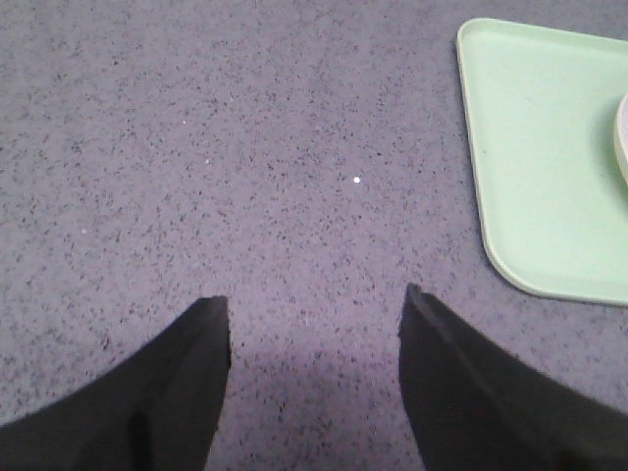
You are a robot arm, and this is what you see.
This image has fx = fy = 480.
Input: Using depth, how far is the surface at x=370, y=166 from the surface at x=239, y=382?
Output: I get 6.6in.
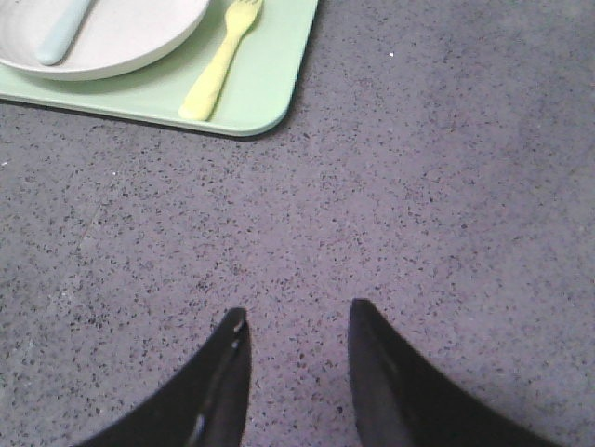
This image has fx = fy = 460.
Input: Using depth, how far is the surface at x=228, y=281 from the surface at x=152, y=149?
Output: I get 4.6in.
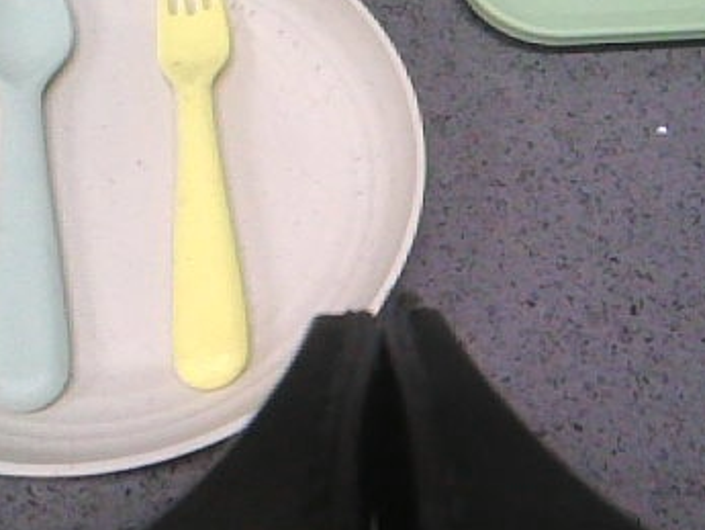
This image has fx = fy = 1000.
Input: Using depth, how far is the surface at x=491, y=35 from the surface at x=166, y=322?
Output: I get 6.2in.
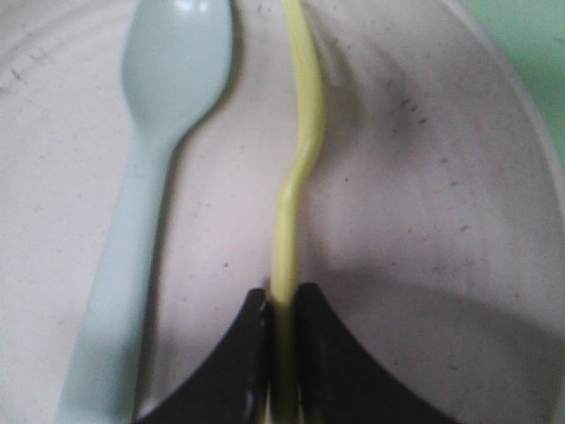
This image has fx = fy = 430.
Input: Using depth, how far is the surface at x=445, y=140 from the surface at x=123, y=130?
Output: I get 3.8in.
